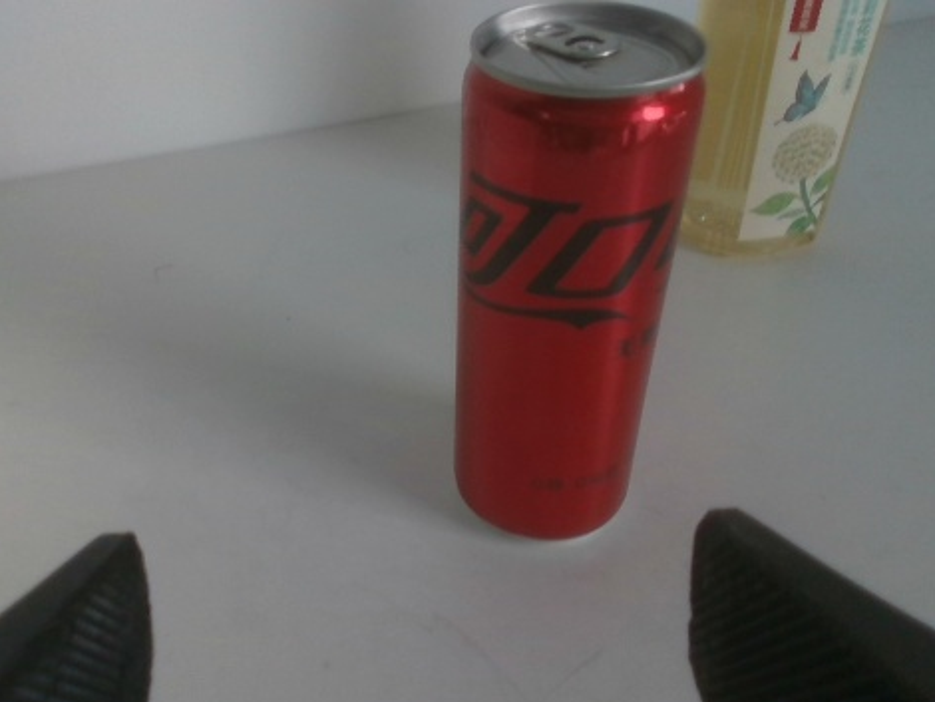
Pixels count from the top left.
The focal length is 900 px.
hand-frame displacement to the red can: 0.036 m right, 0.018 m up, 0.100 m forward
